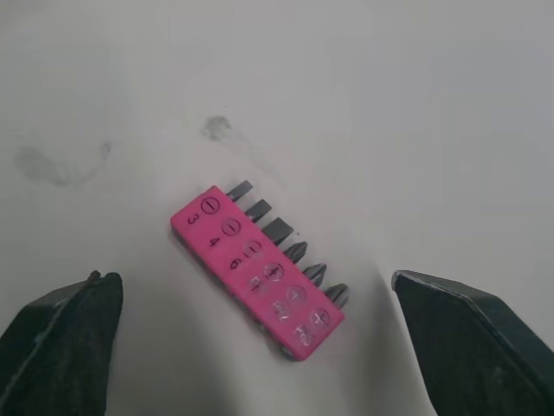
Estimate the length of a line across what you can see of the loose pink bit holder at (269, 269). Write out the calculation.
Actual size ≈ 4.8 cm
Endpoints: (201, 194), (327, 334)
Size in pixels = √((327 − 201)² + (334 − 194)²) = 188 px
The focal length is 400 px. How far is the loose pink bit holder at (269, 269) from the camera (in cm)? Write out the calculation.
Depth = focal length × actual size ÷ size in pixels = 400 × 4.8 ÷ 188 = 10.2 cm
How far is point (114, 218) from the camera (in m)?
0.112
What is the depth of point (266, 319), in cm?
9.8
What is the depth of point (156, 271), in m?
0.107
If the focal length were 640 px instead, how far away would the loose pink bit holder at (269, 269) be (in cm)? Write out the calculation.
Depth = focal length × actual size ÷ size in pixels = 640 × 4.8 ÷ 188 = 16.3 cm
